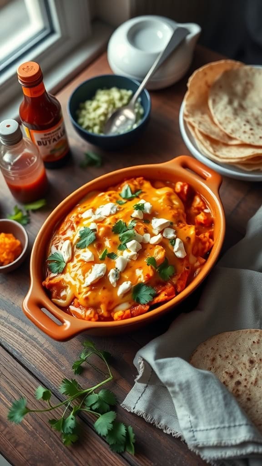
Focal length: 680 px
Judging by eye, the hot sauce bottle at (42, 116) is 0.88 m from the camera.
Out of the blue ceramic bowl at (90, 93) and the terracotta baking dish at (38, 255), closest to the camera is the terracotta baking dish.
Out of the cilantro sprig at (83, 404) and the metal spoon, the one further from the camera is the metal spoon.
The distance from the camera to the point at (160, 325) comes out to 0.85 m.
